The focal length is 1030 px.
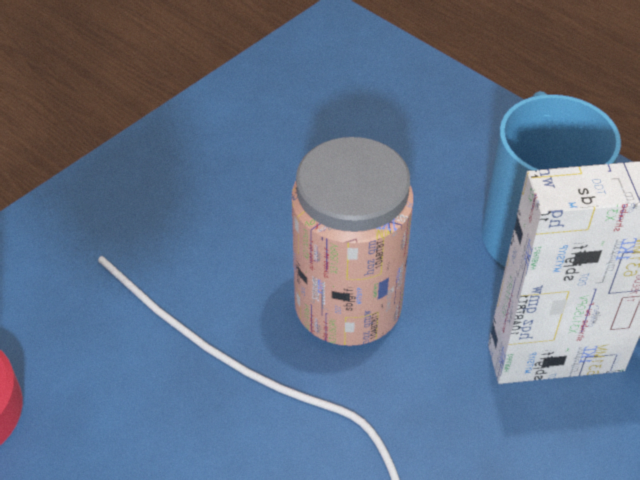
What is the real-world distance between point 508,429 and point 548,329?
3.02 inches

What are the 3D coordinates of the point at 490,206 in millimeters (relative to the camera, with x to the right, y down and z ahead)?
(127, -25, 771)

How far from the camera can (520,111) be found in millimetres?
750

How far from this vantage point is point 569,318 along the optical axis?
66.8 centimetres

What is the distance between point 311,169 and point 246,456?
19.5 centimetres

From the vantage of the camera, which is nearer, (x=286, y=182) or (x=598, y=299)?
(x=598, y=299)

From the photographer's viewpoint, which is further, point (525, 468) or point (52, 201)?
point (52, 201)

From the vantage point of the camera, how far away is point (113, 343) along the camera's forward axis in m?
0.743

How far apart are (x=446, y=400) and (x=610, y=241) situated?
0.566 feet

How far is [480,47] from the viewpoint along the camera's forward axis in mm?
1942

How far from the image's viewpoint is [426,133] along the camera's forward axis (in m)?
0.881

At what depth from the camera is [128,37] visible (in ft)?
6.430

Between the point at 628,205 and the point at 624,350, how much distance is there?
15.7 cm

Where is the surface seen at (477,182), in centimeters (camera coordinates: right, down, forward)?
(12.9, -4.7, 84.5)

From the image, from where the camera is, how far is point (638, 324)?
26.89 inches

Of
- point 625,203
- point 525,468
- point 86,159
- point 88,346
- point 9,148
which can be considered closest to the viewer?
point 625,203

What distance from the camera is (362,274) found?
2.207 ft
